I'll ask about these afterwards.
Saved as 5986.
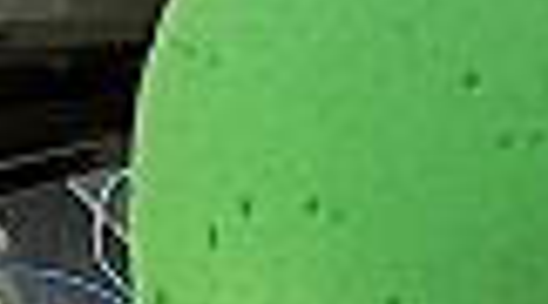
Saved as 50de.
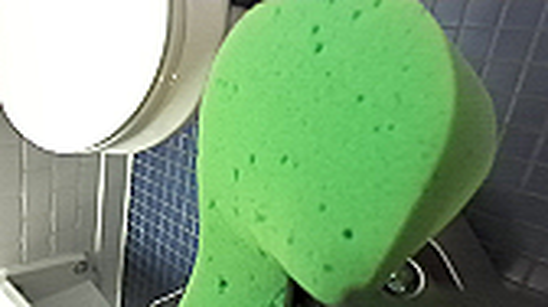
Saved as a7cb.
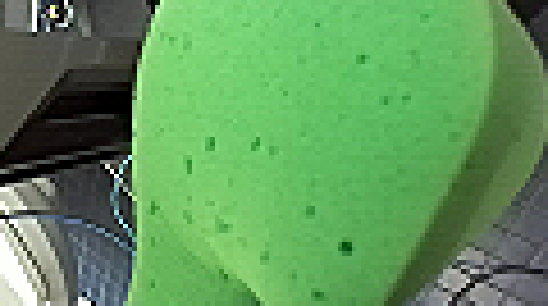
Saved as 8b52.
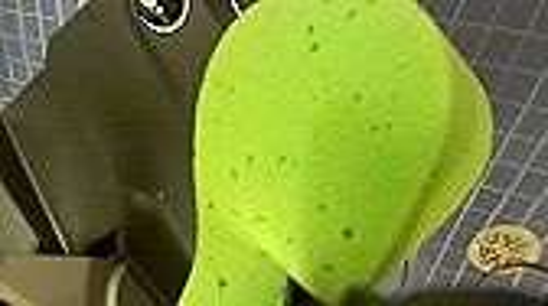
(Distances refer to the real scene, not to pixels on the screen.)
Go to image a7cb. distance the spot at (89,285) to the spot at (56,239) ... 56cm
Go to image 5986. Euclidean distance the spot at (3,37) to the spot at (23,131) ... 4cm
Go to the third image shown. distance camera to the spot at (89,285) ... 118cm
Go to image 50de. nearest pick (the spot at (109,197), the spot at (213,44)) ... the spot at (213,44)
